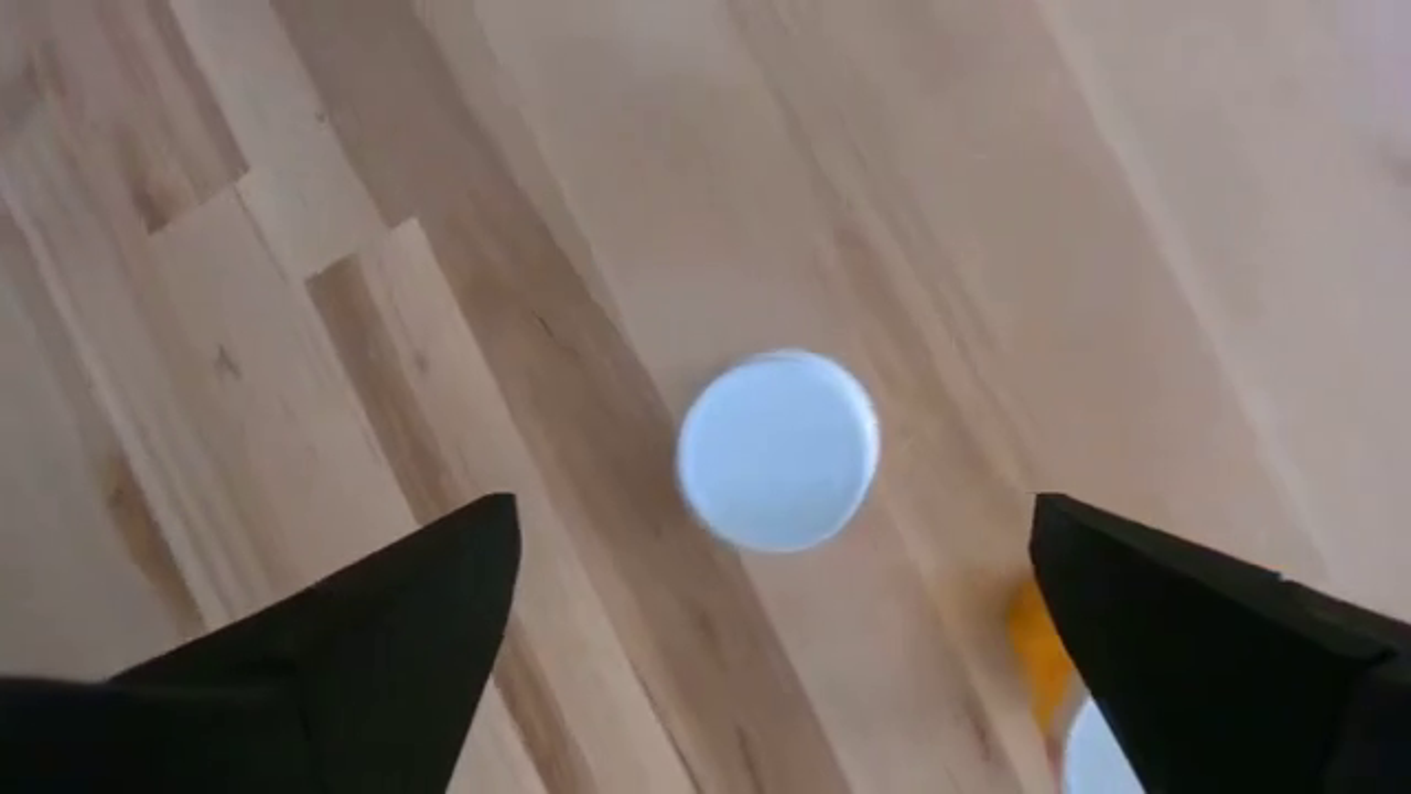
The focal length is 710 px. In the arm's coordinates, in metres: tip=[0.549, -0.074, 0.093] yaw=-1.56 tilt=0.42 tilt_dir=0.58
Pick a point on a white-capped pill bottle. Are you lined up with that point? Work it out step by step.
White-capped pill bottle: pixel (777, 448)
Spot straight below the gripper: (800, 500)
Offset right in the picture: about -0.005 m
Offset up in the picture: about 0.009 m
Picture right, in the arm's axes = (cos(yaw), sin(yaw)) = (cos(-1.56), sin(-1.56)) = (0.011, -1.000)
Picture up, in the arm's axes = (-sin(yaw), cos(yaw)) = (1.000, 0.011)
Move = offset right * picture right + offset up * picture up = -0.005 * (0.011, -1.000) + 0.009 * (1.000, 0.011) = (0.009, 0.005) m
Target = tip + move = (0.549, -0.074) + (0.009, 0.005) = (0.558, -0.069) m
Distance to move = sqrt(0.009^2 + 0.005^2) = 0.010 m
Lined up (within 0.02 m)? 0.010 < 0.02, so yes
